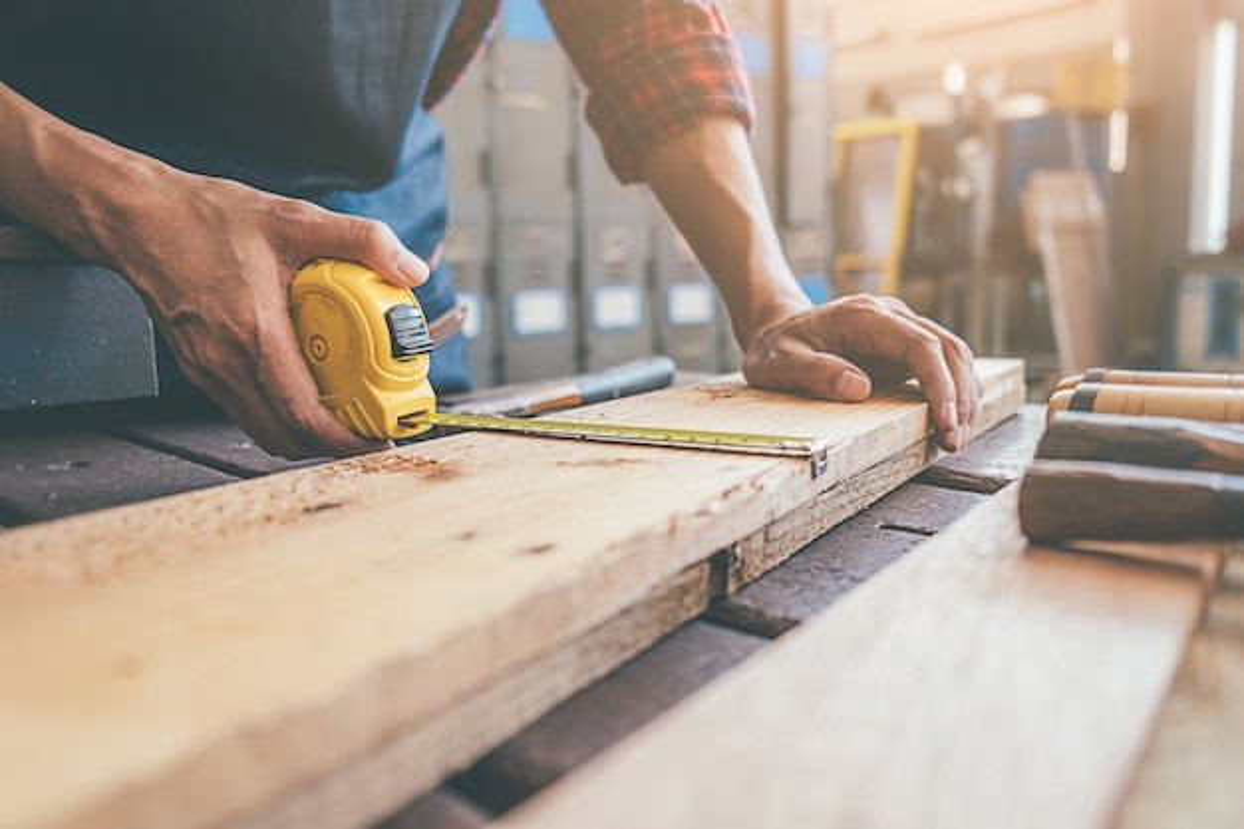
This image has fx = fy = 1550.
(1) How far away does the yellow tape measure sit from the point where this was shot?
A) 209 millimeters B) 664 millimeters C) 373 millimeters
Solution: B)
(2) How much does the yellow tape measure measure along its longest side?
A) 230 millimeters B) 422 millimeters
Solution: A)
